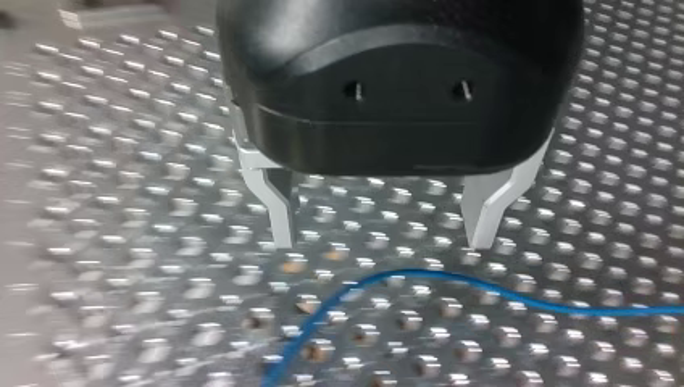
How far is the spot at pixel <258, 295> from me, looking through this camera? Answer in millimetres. Approximately 205 millimetres
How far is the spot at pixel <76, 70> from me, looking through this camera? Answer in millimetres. Approximately 248 millimetres
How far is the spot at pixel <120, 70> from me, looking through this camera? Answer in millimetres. Approximately 252 millimetres
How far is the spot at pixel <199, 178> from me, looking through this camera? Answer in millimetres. Approximately 228 millimetres
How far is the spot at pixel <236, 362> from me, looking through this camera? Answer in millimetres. Approximately 191 millimetres
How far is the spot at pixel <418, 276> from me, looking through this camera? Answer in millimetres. Approximately 223 millimetres
